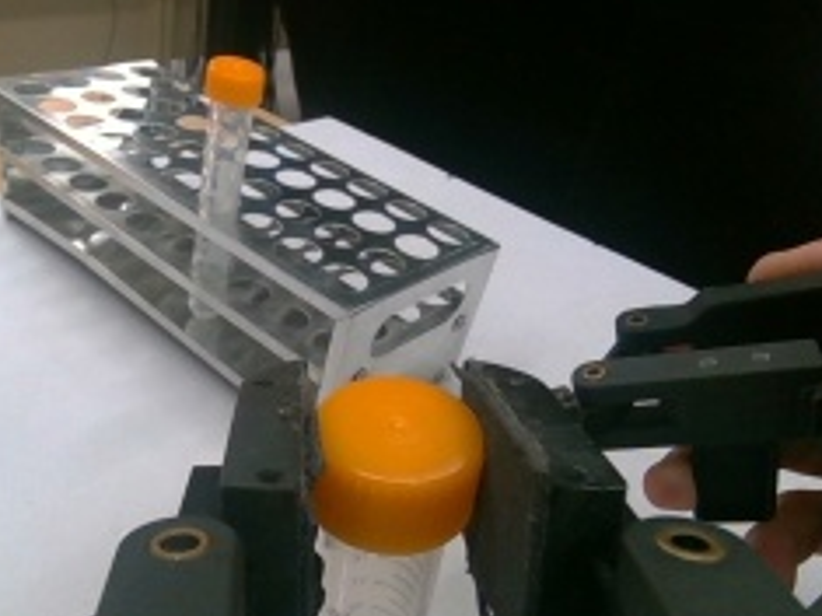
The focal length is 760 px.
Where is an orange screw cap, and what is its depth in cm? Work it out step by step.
Location: (397, 428)
Edges: (391, 555), (405, 380)
Apparent size = sqrt((405 - 391)^2 + (555 - 380)^2) = 176 px
Real size ≈ 2.3 cm
Depth = focal length * real size / apparent size = 760 * 2.3 / 176 = 9.9 cm
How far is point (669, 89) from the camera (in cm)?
100.6
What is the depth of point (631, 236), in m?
1.13
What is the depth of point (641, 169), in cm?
107.6
